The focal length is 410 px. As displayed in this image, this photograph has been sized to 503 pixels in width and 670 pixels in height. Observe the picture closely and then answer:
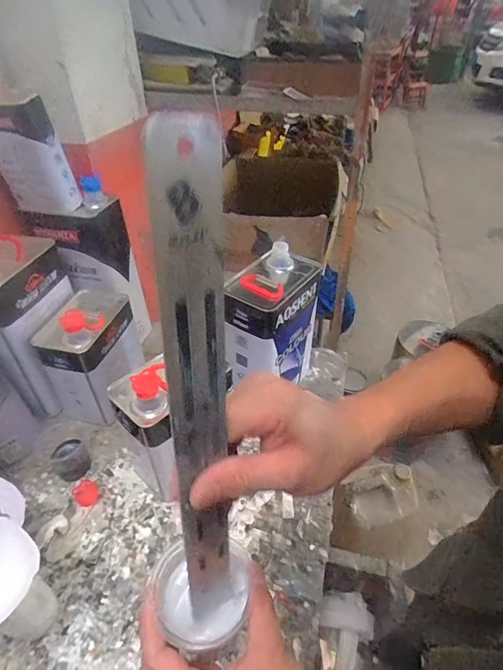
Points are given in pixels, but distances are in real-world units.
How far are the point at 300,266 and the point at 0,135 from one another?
51.7 centimetres

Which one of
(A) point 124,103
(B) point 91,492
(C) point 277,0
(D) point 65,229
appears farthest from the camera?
(C) point 277,0

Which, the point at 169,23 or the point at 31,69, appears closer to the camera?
the point at 31,69

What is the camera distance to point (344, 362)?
885 millimetres

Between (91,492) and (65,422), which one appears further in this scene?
(65,422)

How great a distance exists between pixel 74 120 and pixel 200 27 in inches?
15.22

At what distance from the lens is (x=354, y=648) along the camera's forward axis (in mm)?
642

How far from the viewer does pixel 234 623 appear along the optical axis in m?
0.284

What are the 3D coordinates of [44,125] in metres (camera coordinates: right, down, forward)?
(-0.325, -0.328, 0.636)

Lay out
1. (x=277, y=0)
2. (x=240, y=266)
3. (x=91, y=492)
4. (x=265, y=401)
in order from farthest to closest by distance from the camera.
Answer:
(x=277, y=0) > (x=240, y=266) > (x=91, y=492) > (x=265, y=401)

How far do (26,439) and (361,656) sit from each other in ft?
2.169

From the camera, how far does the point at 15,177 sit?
26.81 inches

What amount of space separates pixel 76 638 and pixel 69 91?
82.7cm

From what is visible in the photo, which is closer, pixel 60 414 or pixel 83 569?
pixel 83 569

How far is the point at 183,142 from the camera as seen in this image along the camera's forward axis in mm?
1050

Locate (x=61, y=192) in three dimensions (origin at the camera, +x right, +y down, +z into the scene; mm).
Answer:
(-326, -245, 694)

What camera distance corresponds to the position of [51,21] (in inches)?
24.73

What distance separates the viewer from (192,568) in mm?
253

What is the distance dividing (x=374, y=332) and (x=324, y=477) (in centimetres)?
185.9

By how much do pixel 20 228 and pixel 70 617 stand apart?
62.4 centimetres

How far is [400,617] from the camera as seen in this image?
0.572m

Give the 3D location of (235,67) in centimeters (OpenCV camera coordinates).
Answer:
(-3.7, -61.3, 92.8)

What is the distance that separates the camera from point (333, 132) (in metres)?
2.355
